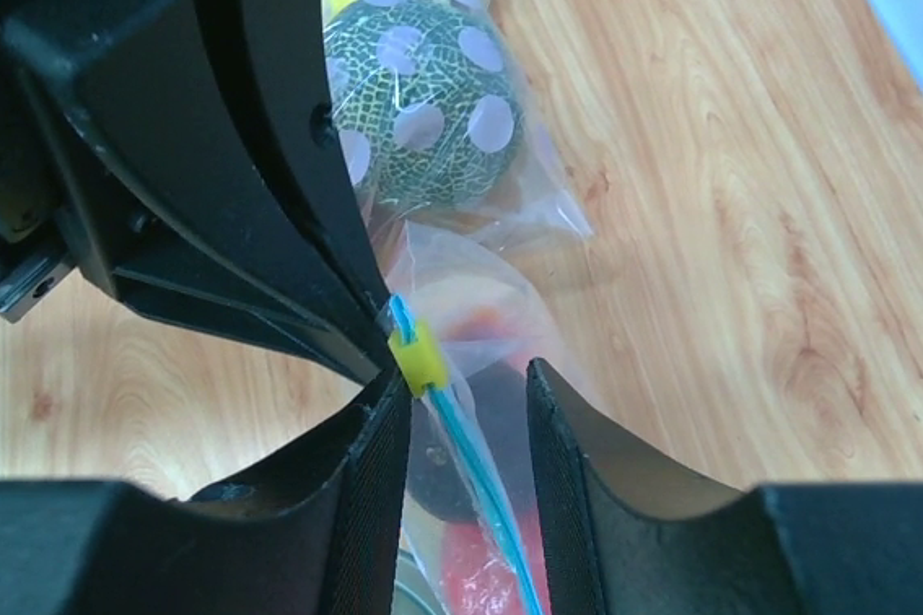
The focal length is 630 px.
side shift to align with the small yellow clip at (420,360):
1.0 centimetres to the left
